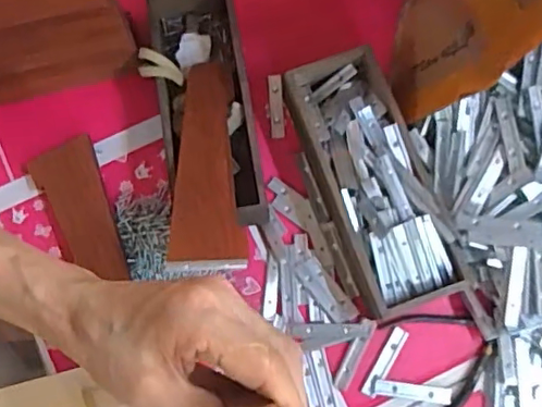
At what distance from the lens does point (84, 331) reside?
257 millimetres

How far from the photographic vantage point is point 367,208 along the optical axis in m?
0.638

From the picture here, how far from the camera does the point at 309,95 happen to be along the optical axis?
27.69 inches

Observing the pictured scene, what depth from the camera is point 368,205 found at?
2.094 ft

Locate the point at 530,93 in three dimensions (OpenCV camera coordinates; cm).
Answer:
(26.1, -11.2, 63.5)

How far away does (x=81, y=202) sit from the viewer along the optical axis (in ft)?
2.227

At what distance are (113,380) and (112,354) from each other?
1.1cm

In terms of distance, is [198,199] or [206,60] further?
[206,60]

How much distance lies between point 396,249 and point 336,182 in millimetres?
95

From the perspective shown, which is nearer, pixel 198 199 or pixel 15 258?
pixel 15 258

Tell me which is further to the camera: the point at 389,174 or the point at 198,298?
the point at 389,174

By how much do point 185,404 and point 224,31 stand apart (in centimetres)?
57.3

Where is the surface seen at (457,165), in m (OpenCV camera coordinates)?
(0.197, -0.040, 0.661)

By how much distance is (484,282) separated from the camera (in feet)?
2.180

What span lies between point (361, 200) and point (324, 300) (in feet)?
0.391

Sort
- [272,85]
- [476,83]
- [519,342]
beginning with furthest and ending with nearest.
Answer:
[272,85] > [519,342] > [476,83]

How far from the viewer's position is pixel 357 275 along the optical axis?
656mm

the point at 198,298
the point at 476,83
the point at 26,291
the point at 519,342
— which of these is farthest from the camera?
the point at 519,342

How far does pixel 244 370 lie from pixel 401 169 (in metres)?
0.435

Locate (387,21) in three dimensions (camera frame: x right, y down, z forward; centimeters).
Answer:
(14.0, -22.0, 74.4)

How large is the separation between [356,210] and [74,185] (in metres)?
0.317

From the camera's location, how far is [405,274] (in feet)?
2.078

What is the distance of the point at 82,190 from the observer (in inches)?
26.81
